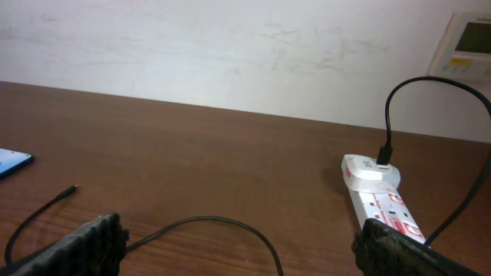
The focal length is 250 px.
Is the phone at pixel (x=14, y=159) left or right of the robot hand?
Left
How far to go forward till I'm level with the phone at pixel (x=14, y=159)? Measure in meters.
0.254 metres
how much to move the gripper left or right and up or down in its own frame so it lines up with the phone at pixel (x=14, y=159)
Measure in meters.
Left 0.352 metres and down 0.117 metres
